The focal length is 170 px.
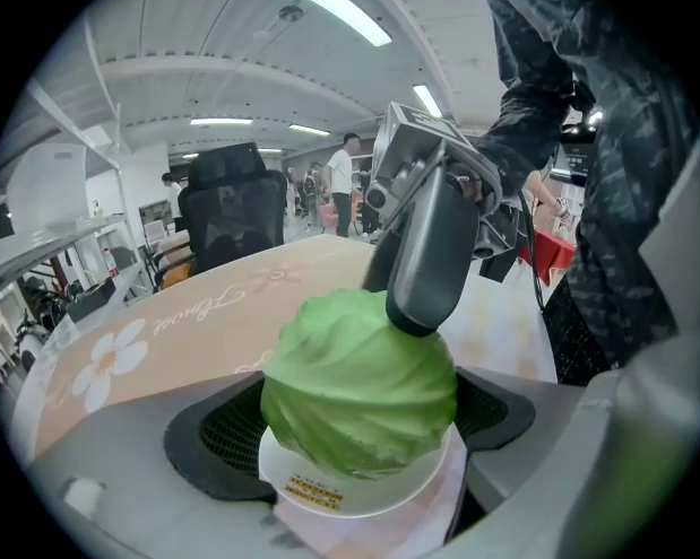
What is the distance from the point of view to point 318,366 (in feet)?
0.224

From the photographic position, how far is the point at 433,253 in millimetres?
66

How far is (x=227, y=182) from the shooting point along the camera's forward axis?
0.600m

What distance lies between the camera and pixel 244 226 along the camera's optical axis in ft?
2.273

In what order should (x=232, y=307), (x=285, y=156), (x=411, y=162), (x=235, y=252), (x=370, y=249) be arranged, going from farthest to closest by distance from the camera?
(x=285, y=156)
(x=235, y=252)
(x=370, y=249)
(x=232, y=307)
(x=411, y=162)

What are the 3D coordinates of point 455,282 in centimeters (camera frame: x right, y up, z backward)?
(4.4, -0.1, -6.5)

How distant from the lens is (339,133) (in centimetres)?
385.6

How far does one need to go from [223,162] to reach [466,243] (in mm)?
918

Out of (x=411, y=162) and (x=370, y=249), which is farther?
(x=370, y=249)

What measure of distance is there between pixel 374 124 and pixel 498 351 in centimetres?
514.4

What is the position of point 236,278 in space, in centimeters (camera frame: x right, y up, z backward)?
(-21.9, 0.2, -29.8)

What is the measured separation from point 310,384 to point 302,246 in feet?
1.377

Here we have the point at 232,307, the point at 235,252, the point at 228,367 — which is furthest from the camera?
the point at 235,252

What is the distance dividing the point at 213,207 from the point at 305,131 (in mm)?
4727

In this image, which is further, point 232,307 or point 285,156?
point 285,156

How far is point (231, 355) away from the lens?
0.505 ft

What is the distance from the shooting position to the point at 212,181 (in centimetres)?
56.8

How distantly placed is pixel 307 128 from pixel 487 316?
5288mm

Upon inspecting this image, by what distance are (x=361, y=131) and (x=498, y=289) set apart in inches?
207.81

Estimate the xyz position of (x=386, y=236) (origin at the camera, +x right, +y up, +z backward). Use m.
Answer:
(0.029, 0.034, -0.132)

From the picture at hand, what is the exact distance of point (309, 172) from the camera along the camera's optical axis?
4379 mm

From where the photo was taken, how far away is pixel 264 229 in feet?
2.403

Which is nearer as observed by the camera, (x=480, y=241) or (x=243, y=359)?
(x=480, y=241)
